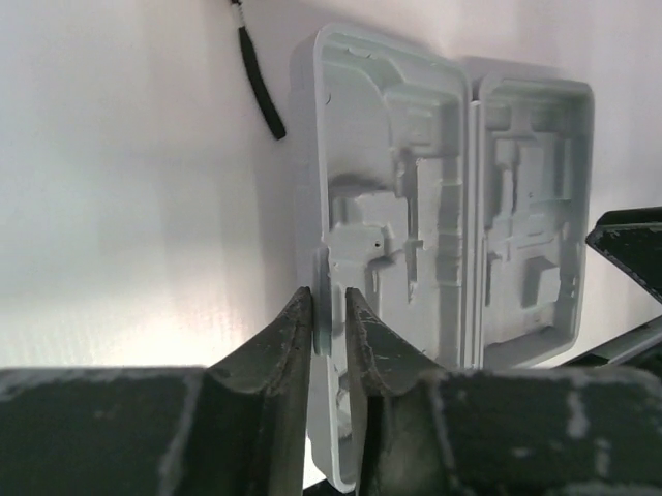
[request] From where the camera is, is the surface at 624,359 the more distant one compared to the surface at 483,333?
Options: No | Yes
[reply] Yes
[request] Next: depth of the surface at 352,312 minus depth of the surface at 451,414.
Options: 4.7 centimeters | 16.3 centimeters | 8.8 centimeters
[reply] 8.8 centimeters
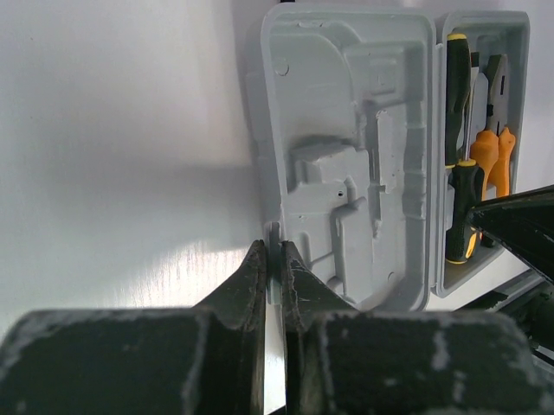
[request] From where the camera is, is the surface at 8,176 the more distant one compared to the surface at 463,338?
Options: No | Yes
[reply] Yes
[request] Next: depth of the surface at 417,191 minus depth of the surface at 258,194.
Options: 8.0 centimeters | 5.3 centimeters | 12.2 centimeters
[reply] 5.3 centimeters
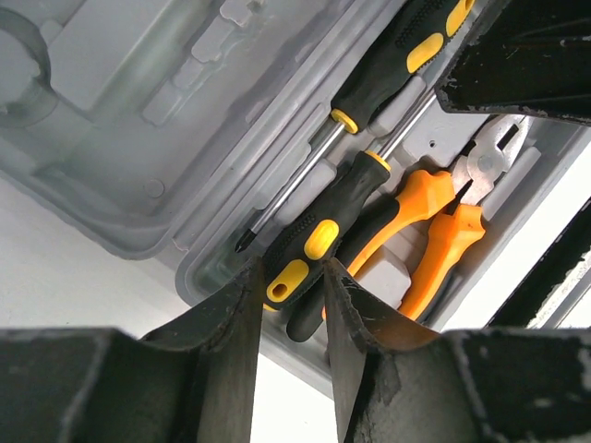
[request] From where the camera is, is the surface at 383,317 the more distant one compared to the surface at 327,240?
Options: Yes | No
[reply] No
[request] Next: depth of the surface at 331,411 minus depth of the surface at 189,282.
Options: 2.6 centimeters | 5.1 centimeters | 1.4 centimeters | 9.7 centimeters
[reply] 5.1 centimeters
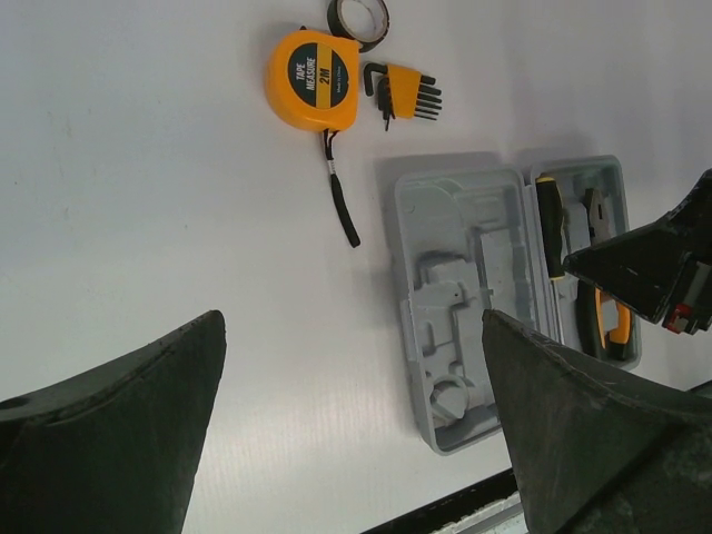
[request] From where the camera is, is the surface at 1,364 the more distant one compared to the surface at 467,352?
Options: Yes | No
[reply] No
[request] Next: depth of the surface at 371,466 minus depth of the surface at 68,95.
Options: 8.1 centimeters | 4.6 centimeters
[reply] 8.1 centimeters
